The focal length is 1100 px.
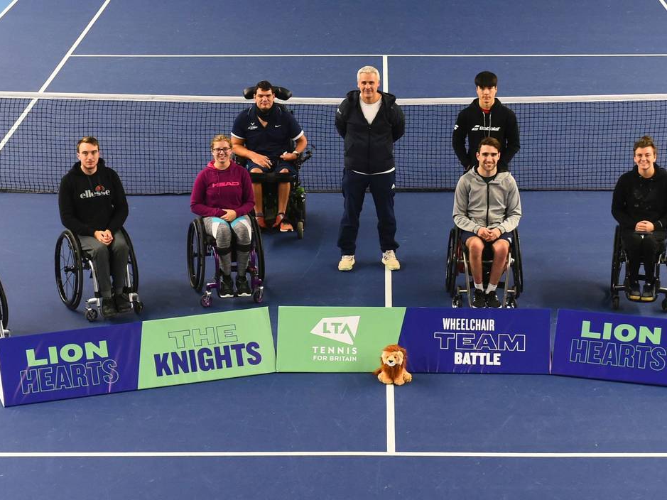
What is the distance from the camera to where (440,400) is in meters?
8.16

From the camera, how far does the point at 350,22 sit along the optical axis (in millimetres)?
17371

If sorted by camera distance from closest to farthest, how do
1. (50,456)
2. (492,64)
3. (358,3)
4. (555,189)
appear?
(50,456), (555,189), (492,64), (358,3)

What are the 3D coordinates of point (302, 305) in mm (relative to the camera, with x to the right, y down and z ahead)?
(-267, 478, 9452)

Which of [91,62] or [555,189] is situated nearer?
[555,189]

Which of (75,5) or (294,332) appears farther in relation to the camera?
(75,5)

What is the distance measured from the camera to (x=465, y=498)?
7034mm

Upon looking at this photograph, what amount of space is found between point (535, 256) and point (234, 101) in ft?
12.5

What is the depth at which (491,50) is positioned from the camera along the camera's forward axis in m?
16.0

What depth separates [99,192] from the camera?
9256 millimetres

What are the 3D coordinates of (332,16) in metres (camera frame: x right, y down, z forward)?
(-0.02, -3.74, 17.62)

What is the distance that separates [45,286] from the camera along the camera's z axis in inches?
392

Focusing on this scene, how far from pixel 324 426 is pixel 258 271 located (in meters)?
2.22

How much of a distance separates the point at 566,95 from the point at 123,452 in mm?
8570

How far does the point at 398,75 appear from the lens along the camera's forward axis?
15.1m

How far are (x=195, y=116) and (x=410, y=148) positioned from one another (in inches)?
111

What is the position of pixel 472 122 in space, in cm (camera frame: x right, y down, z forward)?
(125, -115, 989)

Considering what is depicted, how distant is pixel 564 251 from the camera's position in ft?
34.4

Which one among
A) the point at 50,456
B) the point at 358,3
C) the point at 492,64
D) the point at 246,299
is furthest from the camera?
the point at 358,3

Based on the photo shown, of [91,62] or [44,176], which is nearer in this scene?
[44,176]

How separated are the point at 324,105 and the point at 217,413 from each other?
6692 mm

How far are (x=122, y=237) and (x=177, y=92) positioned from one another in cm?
547

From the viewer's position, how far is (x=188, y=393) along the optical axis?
8.34 meters
